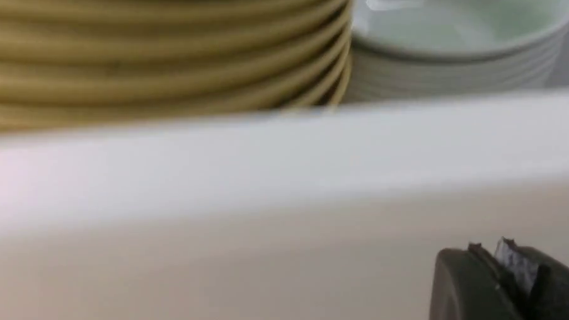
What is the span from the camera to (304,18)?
20.1 cm

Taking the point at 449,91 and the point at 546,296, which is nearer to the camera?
the point at 546,296

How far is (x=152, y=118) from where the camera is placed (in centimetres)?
19.0

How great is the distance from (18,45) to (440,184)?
4.94 inches

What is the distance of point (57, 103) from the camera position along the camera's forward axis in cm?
17.9

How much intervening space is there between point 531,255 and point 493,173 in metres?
0.039

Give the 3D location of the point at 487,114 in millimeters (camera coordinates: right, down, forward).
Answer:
(54, -12, 153)

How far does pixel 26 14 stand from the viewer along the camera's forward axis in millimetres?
162

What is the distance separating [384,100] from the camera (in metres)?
0.308

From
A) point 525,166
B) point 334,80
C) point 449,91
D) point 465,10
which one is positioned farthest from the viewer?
point 465,10

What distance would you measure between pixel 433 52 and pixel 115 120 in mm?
169

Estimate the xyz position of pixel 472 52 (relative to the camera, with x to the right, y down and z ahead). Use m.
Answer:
(0.093, -0.053, 0.284)

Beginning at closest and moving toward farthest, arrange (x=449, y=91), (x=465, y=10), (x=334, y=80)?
1. (x=334, y=80)
2. (x=449, y=91)
3. (x=465, y=10)

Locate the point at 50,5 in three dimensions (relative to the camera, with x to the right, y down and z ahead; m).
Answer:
(-0.067, -0.044, 0.161)

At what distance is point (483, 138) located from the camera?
0.487 feet

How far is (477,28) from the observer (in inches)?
14.10

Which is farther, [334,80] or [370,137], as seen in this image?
[334,80]

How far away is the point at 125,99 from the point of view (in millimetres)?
183

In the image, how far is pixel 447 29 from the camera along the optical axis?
14.27 inches

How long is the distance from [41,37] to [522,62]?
234mm

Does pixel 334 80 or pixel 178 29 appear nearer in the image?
pixel 178 29

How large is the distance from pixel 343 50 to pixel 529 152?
4.39 inches

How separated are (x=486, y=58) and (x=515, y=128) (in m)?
0.152
